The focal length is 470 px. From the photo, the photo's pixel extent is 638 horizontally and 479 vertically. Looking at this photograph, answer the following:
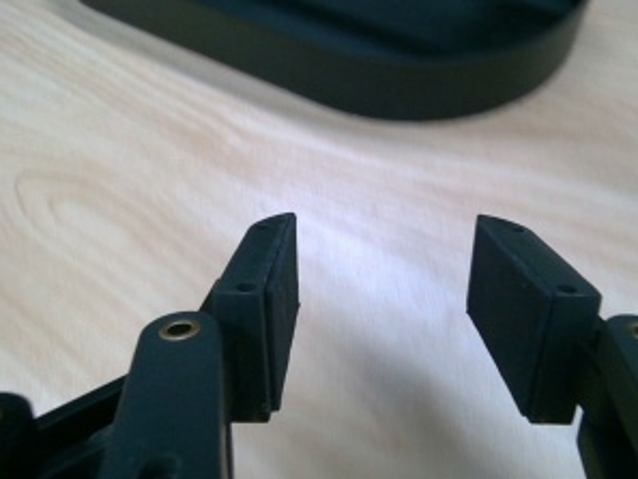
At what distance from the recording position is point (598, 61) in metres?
0.19

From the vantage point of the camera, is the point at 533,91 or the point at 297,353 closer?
the point at 297,353

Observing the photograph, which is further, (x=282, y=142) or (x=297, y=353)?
(x=282, y=142)

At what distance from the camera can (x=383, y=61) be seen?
16.0cm

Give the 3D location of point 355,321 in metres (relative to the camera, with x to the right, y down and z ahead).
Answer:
(0.011, 0.025, 0.143)

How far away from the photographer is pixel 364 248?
0.511 feet

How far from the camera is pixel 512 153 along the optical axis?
0.17 m

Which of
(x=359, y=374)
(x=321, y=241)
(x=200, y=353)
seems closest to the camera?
(x=200, y=353)

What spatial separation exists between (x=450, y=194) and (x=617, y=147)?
0.220 ft

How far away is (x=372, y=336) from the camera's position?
13.9 centimetres

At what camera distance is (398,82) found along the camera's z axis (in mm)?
165

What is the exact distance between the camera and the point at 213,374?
63 mm

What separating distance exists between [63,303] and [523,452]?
14.6cm

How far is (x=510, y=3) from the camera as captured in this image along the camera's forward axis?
0.703ft

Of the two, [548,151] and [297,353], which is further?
[548,151]

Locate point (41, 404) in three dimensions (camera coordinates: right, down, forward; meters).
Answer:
(-0.080, 0.048, 0.140)

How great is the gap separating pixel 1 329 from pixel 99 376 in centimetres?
4.1

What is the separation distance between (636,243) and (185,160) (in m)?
0.16

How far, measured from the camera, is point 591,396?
7.0 cm

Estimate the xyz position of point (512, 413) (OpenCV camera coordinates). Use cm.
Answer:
(5.3, 4.7, 12.3)

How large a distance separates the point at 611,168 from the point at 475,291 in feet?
0.33

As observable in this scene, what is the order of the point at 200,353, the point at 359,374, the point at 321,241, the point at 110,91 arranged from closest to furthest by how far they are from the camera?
1. the point at 200,353
2. the point at 359,374
3. the point at 321,241
4. the point at 110,91

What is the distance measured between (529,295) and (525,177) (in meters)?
0.10
